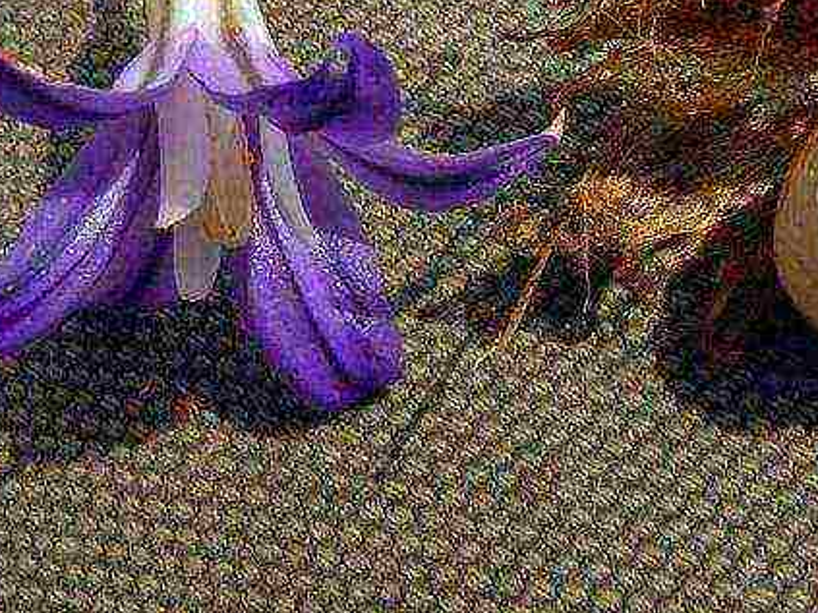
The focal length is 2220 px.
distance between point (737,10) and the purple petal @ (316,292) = 2.8 centimeters
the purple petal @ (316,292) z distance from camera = 11.8 centimeters
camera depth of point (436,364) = 12.7 centimeters
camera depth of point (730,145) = 12.1 centimeters
